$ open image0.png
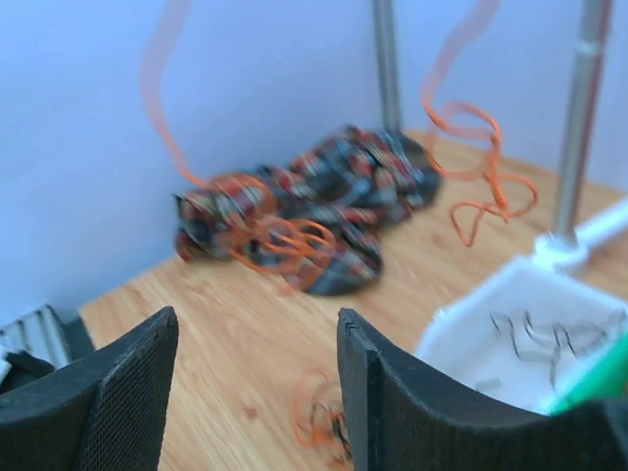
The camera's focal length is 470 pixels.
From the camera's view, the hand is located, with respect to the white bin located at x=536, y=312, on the left.
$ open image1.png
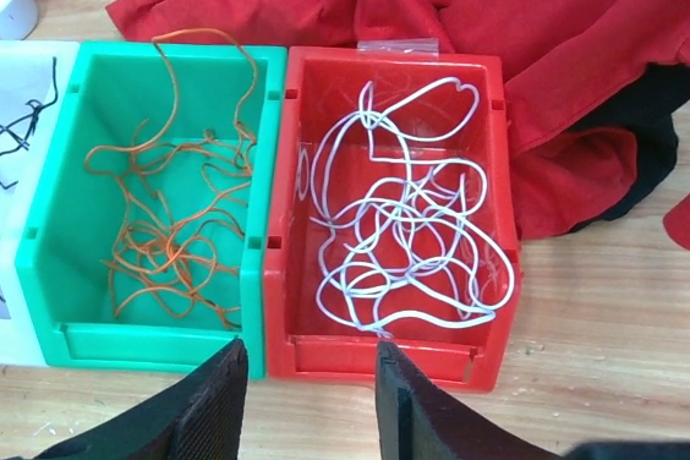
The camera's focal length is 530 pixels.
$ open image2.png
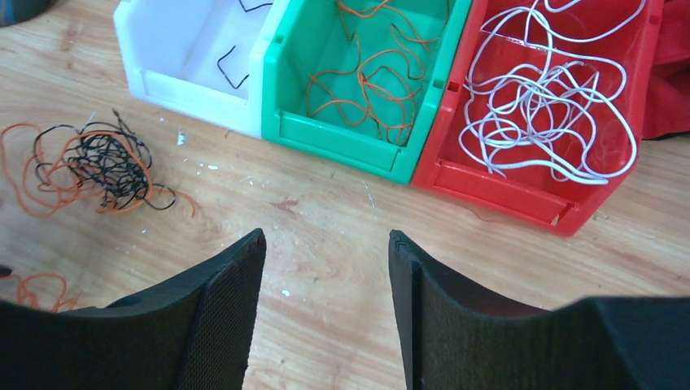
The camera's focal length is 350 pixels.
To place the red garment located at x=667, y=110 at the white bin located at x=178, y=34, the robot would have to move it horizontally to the left in the image.
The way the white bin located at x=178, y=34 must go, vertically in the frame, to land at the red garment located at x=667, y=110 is down.
